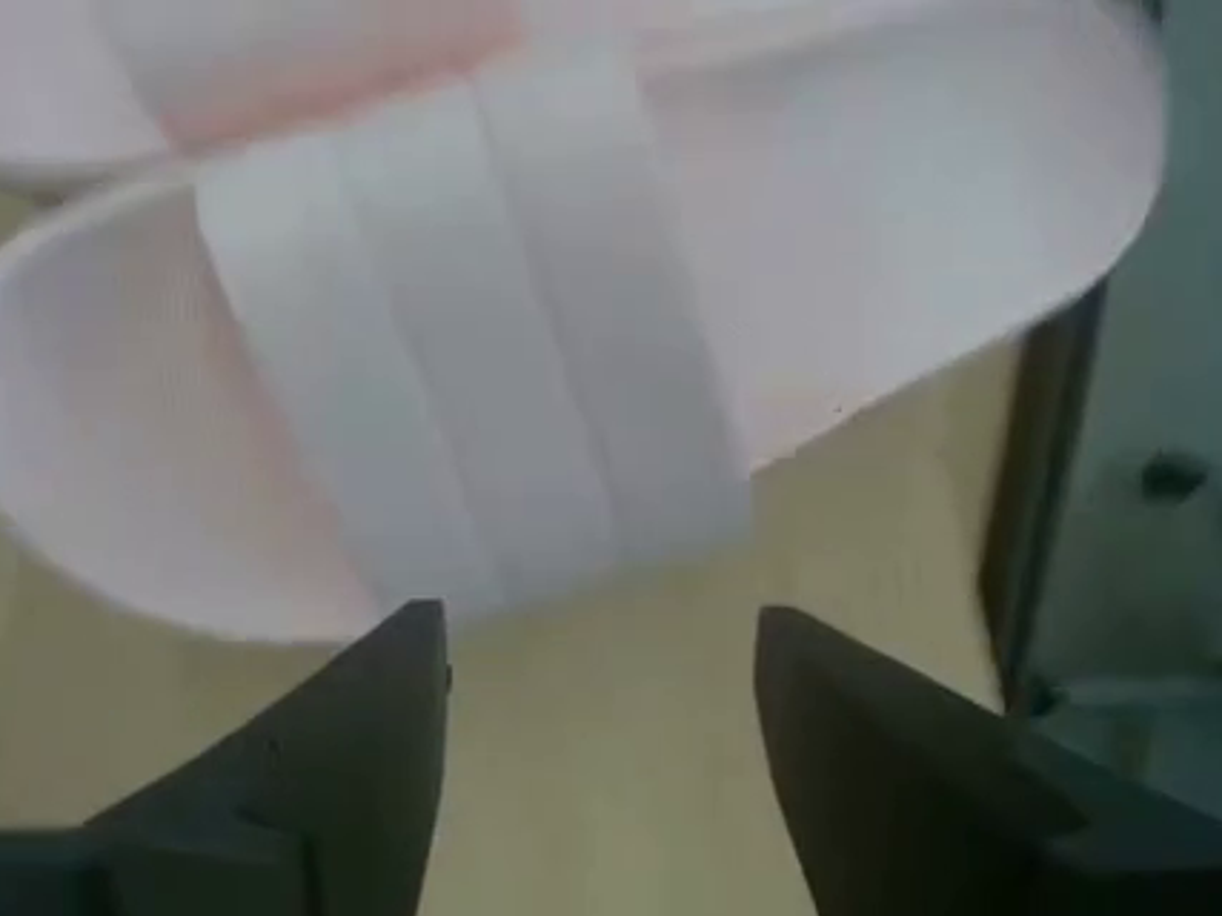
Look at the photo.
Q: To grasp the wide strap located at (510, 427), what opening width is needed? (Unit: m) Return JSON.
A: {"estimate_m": 0.069}
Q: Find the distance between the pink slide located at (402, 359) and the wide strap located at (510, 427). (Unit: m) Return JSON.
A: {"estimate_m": 0.021}
